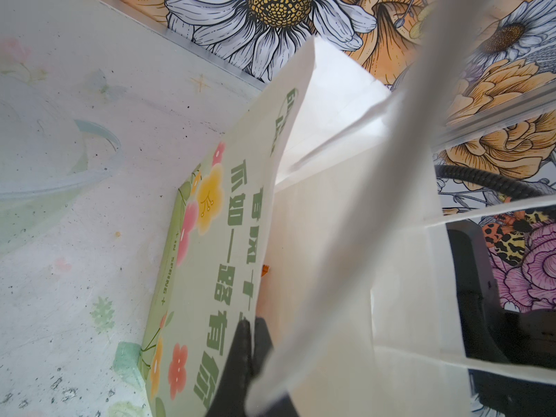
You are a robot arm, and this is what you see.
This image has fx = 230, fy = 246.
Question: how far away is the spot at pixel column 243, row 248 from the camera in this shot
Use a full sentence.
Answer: From the viewpoint of this photo, the spot at pixel column 243, row 248 is 11.1 cm away.

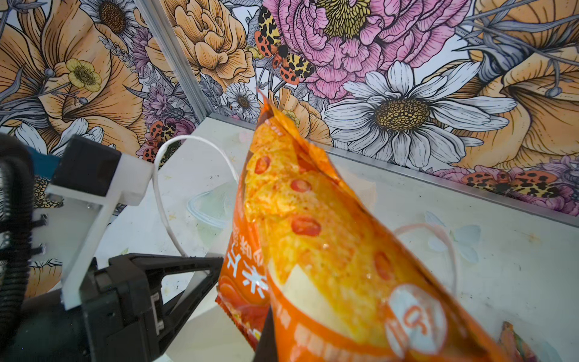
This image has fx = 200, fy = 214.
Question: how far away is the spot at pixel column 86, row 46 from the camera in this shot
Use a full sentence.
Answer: From the viewpoint of this photo, the spot at pixel column 86, row 46 is 44.5 cm away.

